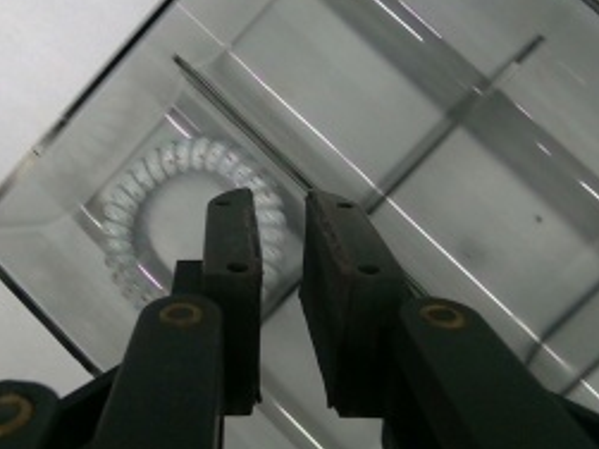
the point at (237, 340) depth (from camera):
7.6 centimeters
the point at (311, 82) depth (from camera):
14.5 centimeters
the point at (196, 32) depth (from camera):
14.4 centimeters
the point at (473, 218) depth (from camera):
14.6 centimeters
